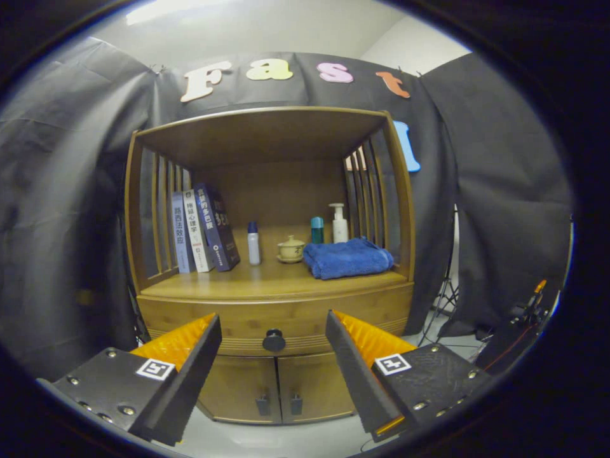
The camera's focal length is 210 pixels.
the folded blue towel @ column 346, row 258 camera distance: 41.8 centimetres
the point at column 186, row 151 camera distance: 45.4 centimetres
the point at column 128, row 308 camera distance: 52.2 centimetres
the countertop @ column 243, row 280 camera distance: 42.3 centimetres
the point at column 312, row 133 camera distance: 47.1 centimetres
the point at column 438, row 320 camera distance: 116.0 centimetres
